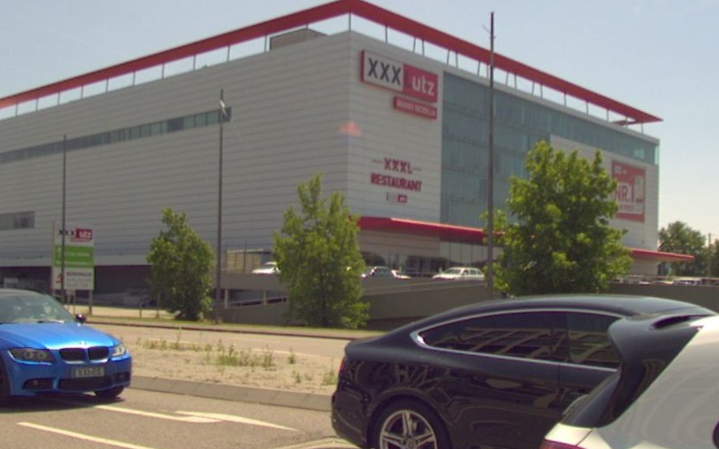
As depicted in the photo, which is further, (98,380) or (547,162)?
(547,162)

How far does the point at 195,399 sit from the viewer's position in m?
11.4

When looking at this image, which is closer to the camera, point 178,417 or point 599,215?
point 178,417

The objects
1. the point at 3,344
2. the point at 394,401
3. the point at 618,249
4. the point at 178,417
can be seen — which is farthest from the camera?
the point at 618,249

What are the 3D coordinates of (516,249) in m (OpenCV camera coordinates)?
(6.59, 1.03, 37.67)

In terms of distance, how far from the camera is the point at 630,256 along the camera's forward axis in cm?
3425

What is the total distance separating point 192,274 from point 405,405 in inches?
1830

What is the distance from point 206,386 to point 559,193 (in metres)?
27.0

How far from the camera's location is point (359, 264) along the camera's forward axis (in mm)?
44806

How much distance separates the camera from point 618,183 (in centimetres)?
3470

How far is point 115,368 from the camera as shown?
11191mm

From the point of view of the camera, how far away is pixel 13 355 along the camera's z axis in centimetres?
1032

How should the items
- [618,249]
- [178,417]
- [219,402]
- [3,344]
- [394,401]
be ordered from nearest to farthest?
[394,401] → [178,417] → [3,344] → [219,402] → [618,249]

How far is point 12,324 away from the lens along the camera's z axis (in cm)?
1106

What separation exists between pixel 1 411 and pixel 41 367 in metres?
0.68

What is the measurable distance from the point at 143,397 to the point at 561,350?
9.82 metres

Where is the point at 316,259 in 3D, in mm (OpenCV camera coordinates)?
(-2153, 1680, 43148)

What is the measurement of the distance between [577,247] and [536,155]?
160 inches

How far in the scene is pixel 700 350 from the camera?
7.88 feet

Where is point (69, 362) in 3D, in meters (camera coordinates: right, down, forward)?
(-3.57, 1.65, 10.54)

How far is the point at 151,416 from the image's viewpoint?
31.1 feet

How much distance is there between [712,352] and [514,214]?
35.1m

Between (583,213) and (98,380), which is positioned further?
(583,213)
